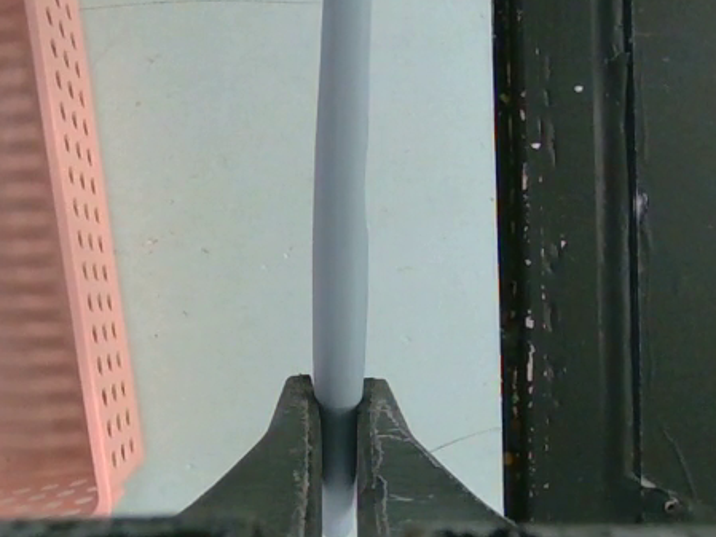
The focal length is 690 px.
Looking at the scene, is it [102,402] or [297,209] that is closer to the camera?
[102,402]

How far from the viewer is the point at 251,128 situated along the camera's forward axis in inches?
14.80

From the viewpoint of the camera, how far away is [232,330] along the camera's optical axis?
37.2 centimetres

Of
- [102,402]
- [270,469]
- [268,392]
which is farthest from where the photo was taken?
[268,392]

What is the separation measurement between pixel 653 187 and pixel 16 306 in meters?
0.352

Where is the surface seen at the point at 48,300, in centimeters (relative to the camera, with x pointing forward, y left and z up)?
(36.9, 16.8, -1.7)

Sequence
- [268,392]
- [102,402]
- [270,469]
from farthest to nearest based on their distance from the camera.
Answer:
1. [268,392]
2. [102,402]
3. [270,469]

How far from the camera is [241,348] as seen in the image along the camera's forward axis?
0.372 metres

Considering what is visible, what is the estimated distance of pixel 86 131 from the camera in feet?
1.162

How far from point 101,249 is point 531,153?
0.760ft

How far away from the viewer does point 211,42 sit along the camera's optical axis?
0.377m

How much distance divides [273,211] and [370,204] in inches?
2.08

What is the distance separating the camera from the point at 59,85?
1.056 ft

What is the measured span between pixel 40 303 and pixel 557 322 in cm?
28.1

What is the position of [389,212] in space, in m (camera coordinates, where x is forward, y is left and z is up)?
(0.375, -0.017, 0.030)

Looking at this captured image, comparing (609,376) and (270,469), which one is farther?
(609,376)

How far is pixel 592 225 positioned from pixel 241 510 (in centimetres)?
33.4

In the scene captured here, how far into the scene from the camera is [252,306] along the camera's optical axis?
1.223 feet

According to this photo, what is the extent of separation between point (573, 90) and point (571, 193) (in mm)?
56

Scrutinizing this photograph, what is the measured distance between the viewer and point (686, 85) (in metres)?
0.377

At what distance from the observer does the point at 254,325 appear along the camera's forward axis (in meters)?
0.372

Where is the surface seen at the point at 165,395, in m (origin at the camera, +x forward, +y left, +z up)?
(0.371, 0.105, -0.070)
